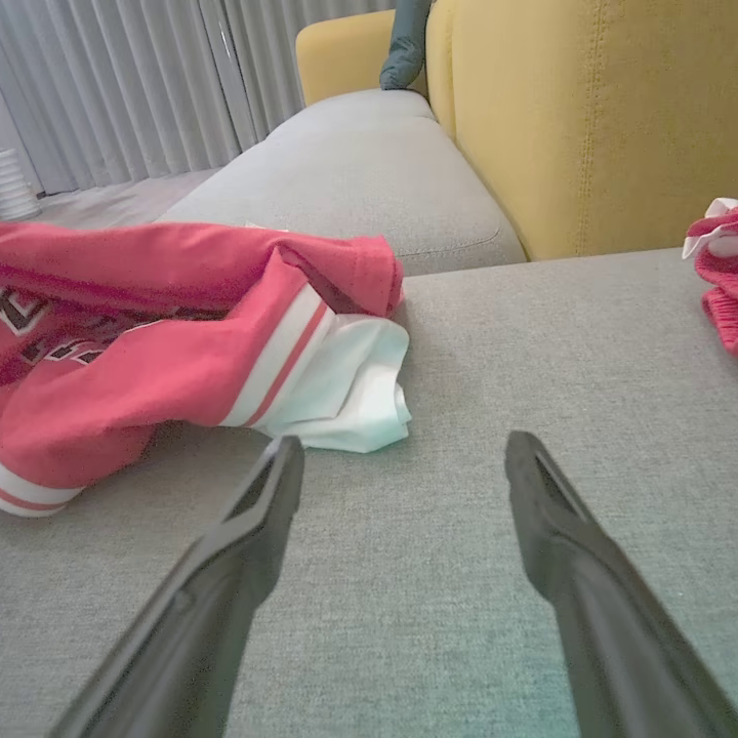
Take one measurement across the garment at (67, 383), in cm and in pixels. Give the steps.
Real size ≈ 11.9 cm
Edge pixels: (52, 512), (85, 230)
Size in the image = √((85 - 52)² + (512 - 230)²) = 284 px
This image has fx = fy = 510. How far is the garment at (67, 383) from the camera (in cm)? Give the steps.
Depth = focal length · real size / size in the image = 510 · 11.9 / 284 = 21.4 cm
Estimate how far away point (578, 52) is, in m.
0.43
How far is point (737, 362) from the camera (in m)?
0.23
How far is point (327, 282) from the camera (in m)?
0.23
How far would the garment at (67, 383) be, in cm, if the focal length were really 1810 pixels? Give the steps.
Depth = focal length · real size / size in the image = 1810 · 11.9 / 284 = 75.8 cm
